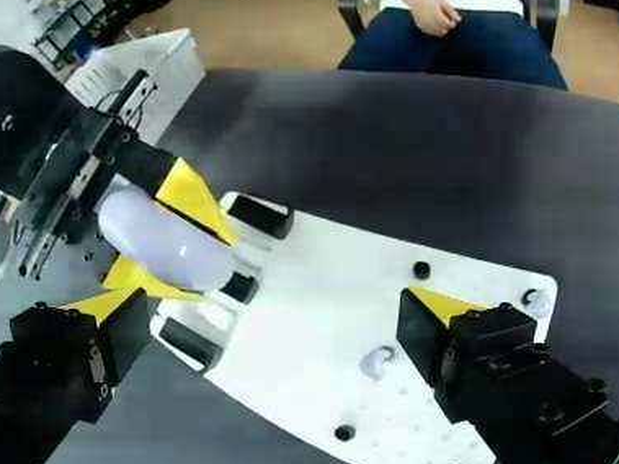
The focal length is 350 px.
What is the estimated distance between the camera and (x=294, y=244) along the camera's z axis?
28.1cm

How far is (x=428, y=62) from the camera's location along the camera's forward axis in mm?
671

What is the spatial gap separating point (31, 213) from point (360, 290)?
214 mm

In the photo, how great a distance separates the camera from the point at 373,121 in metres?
0.316

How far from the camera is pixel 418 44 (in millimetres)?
667

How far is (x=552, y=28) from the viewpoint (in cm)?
53.5

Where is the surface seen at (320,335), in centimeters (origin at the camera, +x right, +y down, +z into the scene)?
(0.9, 7.4, 24.0)

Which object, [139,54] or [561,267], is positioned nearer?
[561,267]

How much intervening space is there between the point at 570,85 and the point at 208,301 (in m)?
1.481

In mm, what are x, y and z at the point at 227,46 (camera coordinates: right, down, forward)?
(-530, -1203, 1986)

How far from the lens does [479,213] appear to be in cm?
24.1

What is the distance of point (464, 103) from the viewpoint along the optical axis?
11.17 inches

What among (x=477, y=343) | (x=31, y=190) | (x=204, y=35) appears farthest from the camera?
(x=204, y=35)

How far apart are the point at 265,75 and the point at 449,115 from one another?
24.6cm

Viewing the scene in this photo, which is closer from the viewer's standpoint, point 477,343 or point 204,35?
point 477,343

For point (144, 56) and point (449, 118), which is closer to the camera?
point (449, 118)

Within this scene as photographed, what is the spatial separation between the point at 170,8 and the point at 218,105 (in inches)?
141.26

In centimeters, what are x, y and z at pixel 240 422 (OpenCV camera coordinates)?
(-4.8, 14.9, 23.4)

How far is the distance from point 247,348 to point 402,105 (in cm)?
25.8

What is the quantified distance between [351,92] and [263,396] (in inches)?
11.81

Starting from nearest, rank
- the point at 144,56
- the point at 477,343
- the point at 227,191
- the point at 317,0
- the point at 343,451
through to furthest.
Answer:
the point at 477,343 < the point at 343,451 < the point at 227,191 < the point at 144,56 < the point at 317,0

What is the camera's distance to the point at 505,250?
22.1cm

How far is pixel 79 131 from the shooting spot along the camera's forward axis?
151 mm
